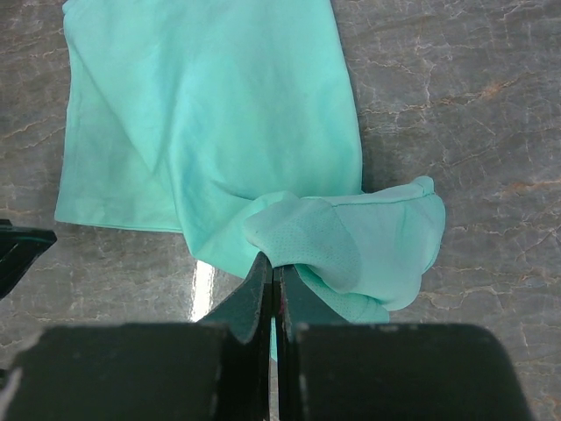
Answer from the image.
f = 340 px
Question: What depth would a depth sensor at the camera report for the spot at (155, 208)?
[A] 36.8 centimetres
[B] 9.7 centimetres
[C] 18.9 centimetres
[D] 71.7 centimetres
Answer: [A] 36.8 centimetres

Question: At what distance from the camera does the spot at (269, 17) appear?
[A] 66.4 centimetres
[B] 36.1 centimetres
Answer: [B] 36.1 centimetres

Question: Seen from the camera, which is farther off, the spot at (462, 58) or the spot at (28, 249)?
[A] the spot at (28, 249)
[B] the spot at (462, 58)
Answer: [B] the spot at (462, 58)

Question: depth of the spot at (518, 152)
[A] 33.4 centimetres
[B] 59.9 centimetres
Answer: [A] 33.4 centimetres

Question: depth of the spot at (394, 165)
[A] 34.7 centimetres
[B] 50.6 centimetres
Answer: [A] 34.7 centimetres

